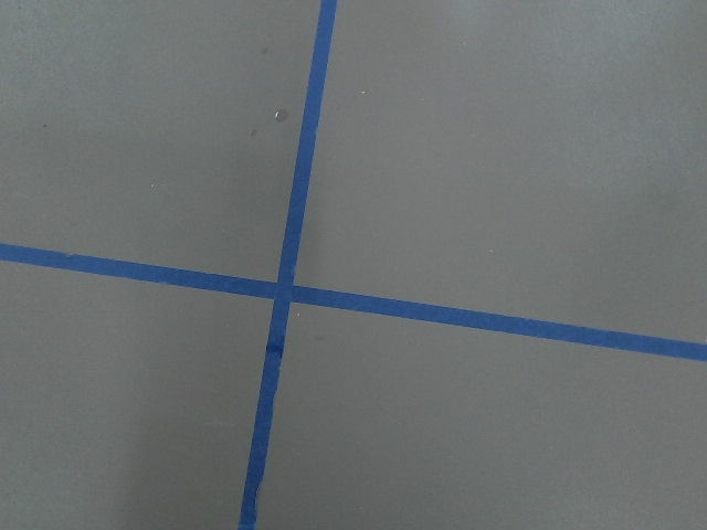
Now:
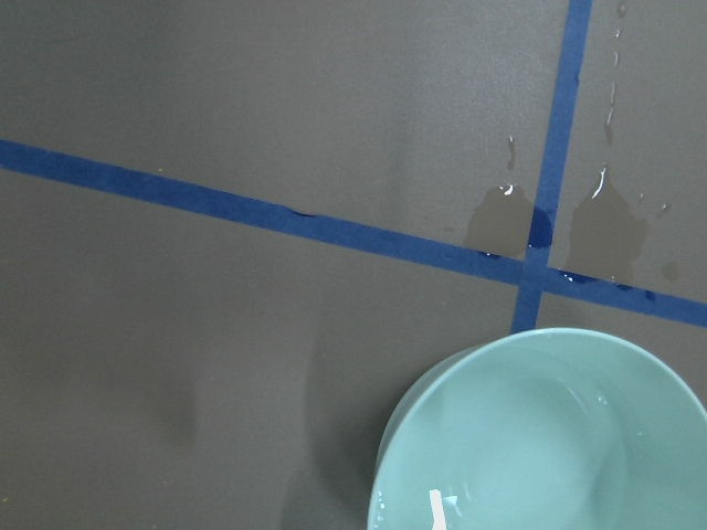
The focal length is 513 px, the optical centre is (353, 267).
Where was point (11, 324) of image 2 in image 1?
[633, 442]
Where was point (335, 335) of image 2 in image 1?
out of view
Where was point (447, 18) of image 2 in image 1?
out of view
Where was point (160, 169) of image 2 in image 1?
out of view
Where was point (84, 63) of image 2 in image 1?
[656, 281]
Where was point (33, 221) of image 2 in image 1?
[639, 379]
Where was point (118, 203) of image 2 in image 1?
[686, 364]
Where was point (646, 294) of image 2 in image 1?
out of view
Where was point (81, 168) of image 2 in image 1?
[662, 344]
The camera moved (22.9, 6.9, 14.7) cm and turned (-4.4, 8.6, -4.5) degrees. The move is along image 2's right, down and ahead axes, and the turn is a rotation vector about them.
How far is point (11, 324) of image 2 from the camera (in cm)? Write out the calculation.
Match in image 1: (633, 442)
Lens distortion: small
With the camera's turn undone = (633, 442) rotated by (4.4, -8.6, 4.5) degrees = (523, 406)
Shift in x = 523 - 11 = 512 px
Pixels from centre = 523 - 353 = 170 px
Depth = (focal length · move right - pixels from centre · move ahead) / shift = (513 · 22.9 - 170 · 14.7) / 512 = (11747.7 - 2499) / 512 = 9248.7 / 512 = 18.1 cm
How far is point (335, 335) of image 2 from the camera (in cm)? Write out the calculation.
Match in image 1: out of view, so can't triangulate
Depth by eye ≈ 19.4 cm
